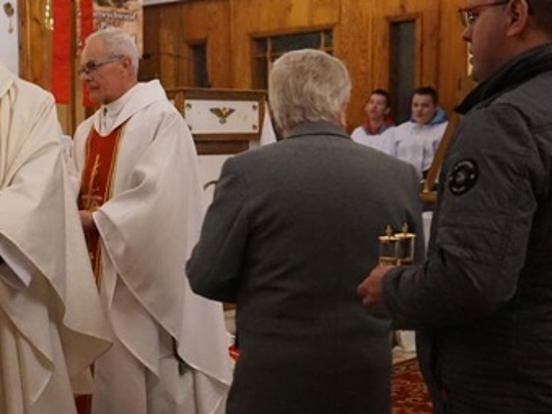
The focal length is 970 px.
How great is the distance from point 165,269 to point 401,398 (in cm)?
232

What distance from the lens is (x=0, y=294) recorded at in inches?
108

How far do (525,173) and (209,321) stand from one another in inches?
77.9

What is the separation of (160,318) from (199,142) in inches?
136

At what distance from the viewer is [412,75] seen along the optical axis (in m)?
10.3

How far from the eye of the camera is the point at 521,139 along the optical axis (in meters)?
1.83

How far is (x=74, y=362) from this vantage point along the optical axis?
306 centimetres

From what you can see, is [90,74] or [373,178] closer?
[373,178]

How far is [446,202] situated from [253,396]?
0.71 metres

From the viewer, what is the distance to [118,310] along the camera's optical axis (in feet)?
11.2

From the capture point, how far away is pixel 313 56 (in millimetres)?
2361

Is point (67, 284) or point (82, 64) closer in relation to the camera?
point (67, 284)

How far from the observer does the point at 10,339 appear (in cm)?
278

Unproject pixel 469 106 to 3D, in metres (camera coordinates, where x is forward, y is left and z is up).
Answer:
(2.02, -0.39, 0.20)

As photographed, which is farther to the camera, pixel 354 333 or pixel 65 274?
pixel 65 274

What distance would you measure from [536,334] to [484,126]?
0.42 m

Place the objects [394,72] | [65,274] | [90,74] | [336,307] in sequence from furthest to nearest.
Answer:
[394,72] → [90,74] → [65,274] → [336,307]

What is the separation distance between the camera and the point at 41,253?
273 cm

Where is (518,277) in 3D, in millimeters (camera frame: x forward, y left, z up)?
(1893, -459, -136)

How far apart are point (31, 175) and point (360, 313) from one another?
3.62 ft

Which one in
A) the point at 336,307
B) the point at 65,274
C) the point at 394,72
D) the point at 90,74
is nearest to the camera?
the point at 336,307

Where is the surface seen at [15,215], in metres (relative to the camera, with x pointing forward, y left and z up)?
(2.68, 0.74, -0.02)

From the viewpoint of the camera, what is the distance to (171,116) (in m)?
3.55
